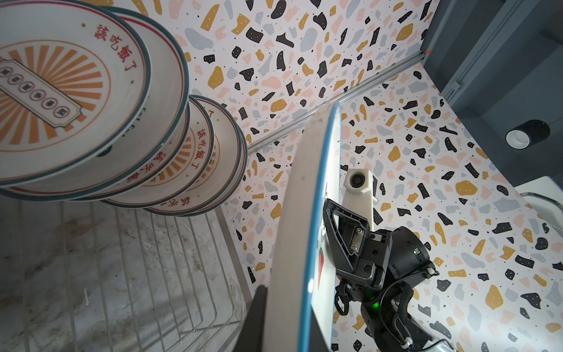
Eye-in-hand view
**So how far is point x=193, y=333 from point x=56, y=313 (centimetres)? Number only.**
19.9

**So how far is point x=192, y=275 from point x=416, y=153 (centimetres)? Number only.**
84.8

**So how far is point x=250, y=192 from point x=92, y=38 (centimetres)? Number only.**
66.0

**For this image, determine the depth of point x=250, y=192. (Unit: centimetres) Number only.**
82.7

